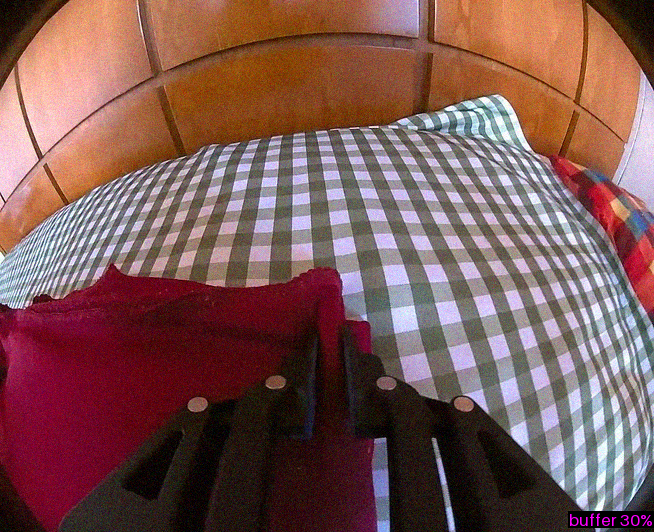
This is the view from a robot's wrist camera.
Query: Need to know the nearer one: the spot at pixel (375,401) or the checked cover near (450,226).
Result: The spot at pixel (375,401)
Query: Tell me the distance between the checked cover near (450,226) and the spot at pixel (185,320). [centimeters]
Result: 20.9 centimetres
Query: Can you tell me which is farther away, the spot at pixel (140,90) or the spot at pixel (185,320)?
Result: The spot at pixel (140,90)
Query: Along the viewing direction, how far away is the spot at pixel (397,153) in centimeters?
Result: 26.2 centimetres
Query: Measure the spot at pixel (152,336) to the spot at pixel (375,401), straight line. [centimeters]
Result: 13.8 centimetres
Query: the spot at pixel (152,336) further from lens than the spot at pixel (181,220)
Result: No
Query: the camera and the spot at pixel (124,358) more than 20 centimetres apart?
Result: No
